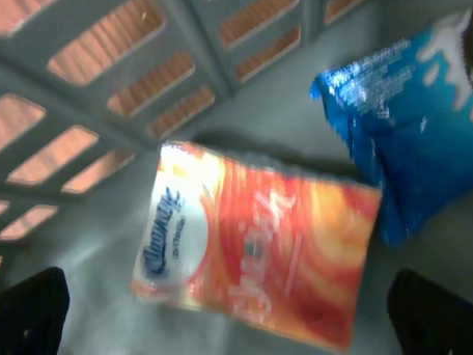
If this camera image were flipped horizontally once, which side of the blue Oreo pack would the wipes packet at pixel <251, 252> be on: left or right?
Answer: right
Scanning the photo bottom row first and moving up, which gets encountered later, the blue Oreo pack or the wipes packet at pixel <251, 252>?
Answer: the blue Oreo pack
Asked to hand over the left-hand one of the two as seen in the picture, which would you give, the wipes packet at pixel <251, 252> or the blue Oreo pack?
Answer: the wipes packet
